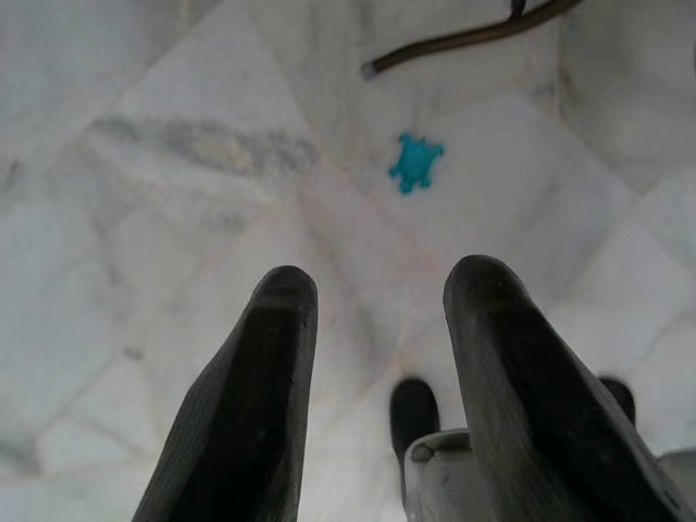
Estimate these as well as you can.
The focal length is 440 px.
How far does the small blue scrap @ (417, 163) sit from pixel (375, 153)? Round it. 7 centimetres
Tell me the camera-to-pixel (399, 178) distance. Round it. 68 centimetres
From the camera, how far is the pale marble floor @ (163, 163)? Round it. 73 centimetres
